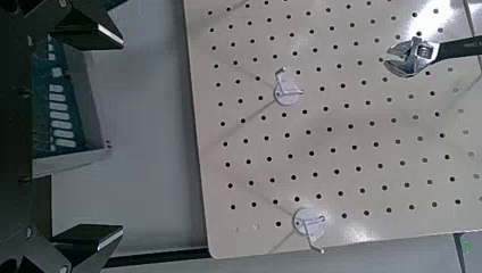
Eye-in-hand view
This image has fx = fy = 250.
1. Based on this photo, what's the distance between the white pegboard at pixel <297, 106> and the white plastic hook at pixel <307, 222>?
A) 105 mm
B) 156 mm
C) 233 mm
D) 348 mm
B
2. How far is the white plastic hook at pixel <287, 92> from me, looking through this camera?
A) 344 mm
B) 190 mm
A
